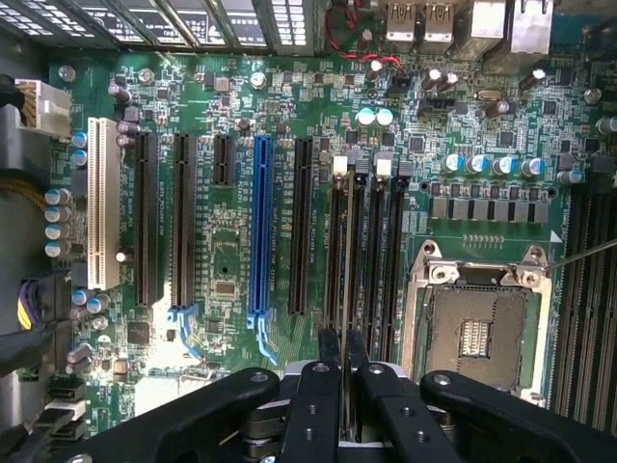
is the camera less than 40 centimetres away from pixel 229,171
yes
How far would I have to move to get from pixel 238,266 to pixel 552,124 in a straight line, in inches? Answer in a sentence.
As the crow flies, pixel 238,266 to pixel 552,124 is 7.0 inches.
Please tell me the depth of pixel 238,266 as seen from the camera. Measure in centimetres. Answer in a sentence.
Pixel 238,266 sits 20.1 centimetres from the camera.
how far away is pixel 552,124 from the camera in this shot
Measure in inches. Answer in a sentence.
Pixel 552,124 lies at roughly 7.5 inches from the camera.
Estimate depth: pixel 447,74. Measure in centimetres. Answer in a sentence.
Seen from the camera, pixel 447,74 lies at a depth of 18.0 centimetres.
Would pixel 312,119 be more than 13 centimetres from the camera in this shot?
yes
